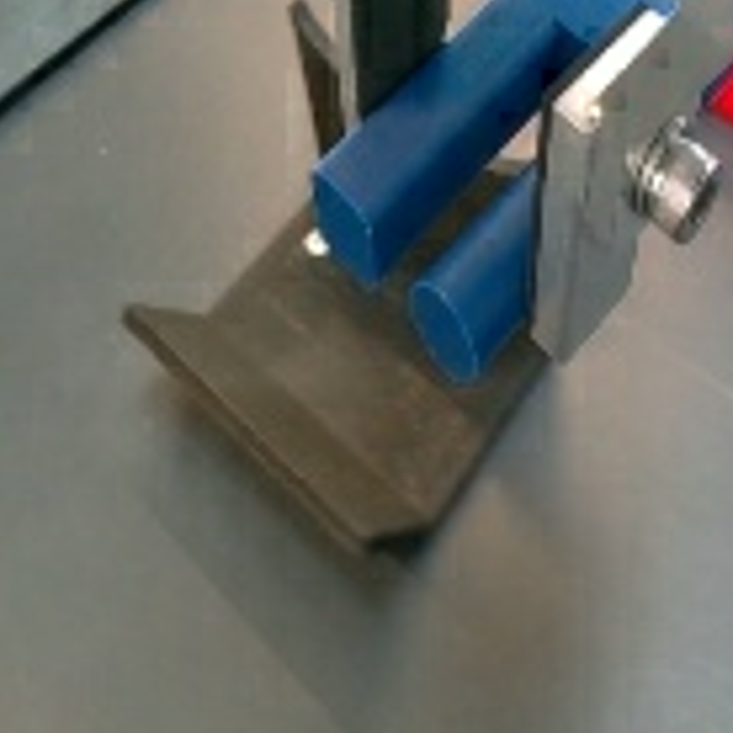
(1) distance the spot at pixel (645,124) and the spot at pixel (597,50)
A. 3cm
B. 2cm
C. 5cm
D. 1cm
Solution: D. 1cm
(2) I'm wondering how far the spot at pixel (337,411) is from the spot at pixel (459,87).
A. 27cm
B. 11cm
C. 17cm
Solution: C. 17cm
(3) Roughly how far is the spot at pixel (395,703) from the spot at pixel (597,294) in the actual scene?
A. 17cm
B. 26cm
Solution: A. 17cm
